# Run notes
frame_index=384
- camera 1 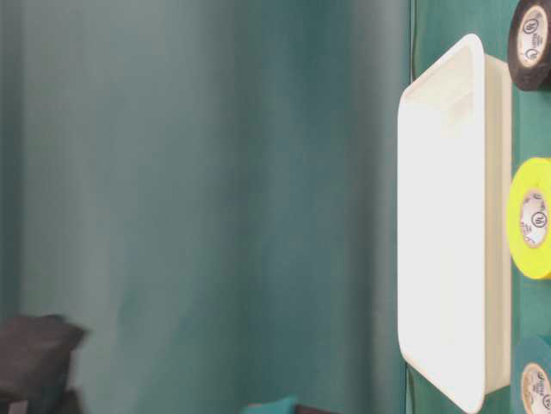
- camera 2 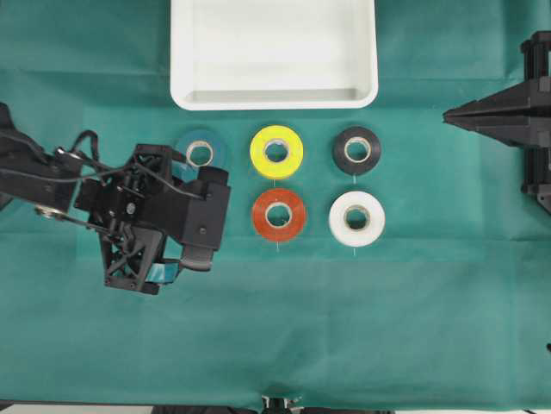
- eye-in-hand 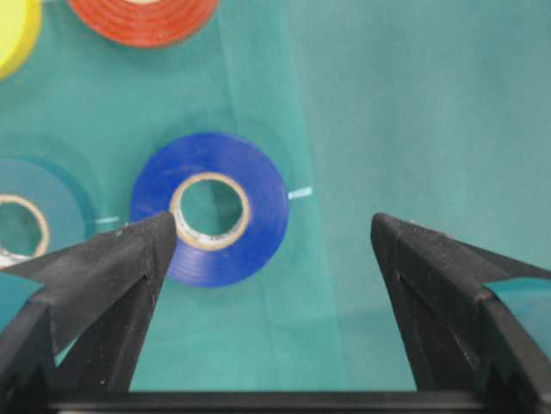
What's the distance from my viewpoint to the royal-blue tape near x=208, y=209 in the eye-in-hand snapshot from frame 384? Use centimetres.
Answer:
28.1
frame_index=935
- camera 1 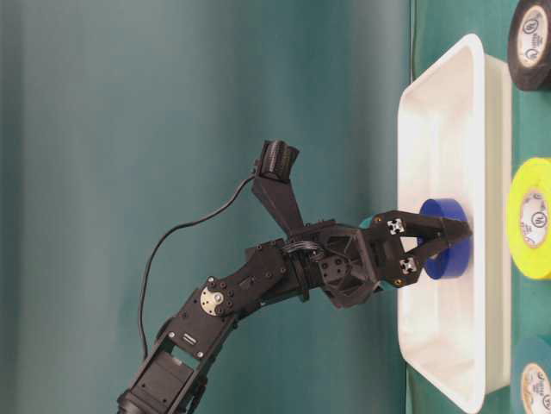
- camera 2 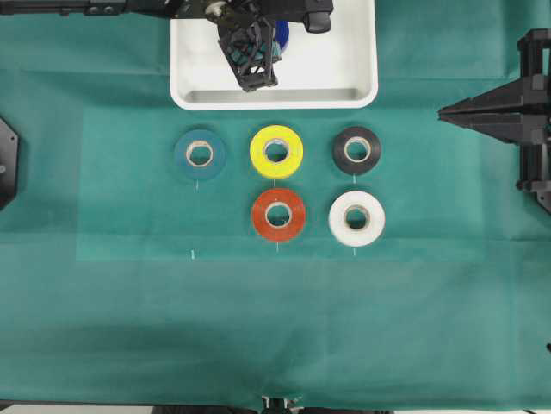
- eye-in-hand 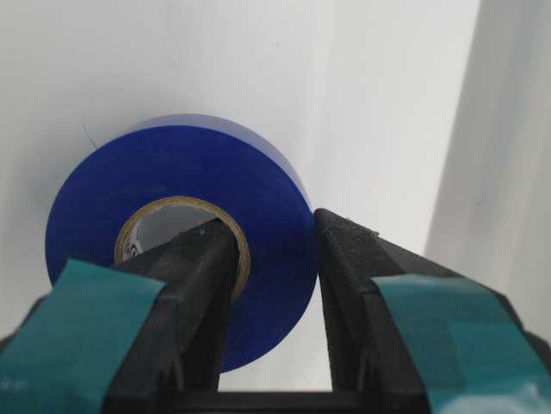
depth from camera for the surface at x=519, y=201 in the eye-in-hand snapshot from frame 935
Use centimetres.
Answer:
16.2
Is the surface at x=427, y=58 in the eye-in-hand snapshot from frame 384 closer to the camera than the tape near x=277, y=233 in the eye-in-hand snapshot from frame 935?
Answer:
No
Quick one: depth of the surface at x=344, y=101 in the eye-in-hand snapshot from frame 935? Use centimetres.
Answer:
17.0
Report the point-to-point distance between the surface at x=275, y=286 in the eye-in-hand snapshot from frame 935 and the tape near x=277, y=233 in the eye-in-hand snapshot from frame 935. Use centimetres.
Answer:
1.6
